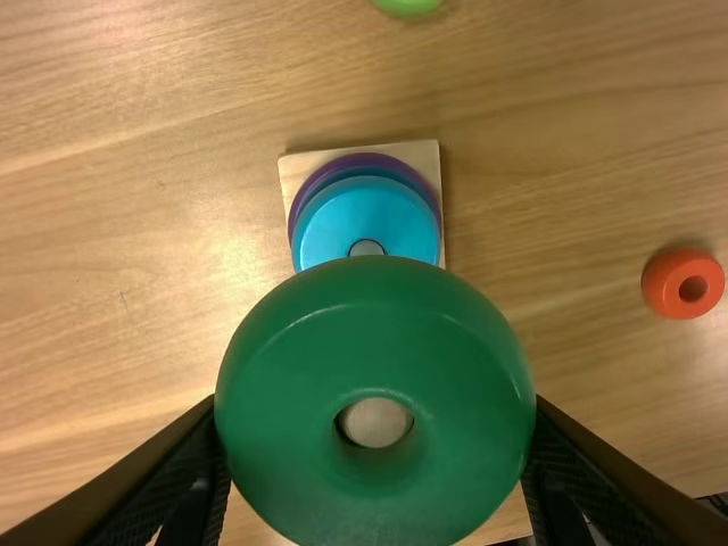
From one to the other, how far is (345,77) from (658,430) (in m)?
0.313

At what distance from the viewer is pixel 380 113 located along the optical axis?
24.1cm

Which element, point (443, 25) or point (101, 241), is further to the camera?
point (101, 241)

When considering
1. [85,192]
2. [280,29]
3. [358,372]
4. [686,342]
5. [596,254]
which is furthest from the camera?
[686,342]

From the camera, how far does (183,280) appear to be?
266 mm

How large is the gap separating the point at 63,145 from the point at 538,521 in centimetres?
27.9

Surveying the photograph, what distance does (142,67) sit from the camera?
0.230 metres

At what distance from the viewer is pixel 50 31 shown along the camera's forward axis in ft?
0.732

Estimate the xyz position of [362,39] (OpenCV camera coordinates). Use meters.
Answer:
(-0.003, -0.120, 0.230)

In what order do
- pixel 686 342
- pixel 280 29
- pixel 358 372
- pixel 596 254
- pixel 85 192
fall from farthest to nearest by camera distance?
pixel 686 342
pixel 596 254
pixel 85 192
pixel 280 29
pixel 358 372

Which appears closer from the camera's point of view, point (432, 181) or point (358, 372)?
point (358, 372)

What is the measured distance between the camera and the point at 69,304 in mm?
267

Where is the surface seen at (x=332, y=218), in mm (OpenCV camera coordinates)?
(-15, -22, 188)

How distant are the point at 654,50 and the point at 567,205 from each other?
9.1 centimetres

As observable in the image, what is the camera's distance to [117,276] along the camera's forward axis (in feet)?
0.864

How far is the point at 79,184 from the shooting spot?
24.7 centimetres

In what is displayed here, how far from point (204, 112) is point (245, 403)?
0.673ft

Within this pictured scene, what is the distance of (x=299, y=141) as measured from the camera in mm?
244

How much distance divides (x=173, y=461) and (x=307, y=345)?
2.6cm

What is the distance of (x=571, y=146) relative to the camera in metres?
0.250

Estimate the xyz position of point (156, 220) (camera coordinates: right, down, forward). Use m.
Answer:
(-0.121, -0.029, 0.254)

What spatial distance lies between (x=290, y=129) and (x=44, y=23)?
13.1cm

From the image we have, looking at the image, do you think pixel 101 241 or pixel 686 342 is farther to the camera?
pixel 686 342
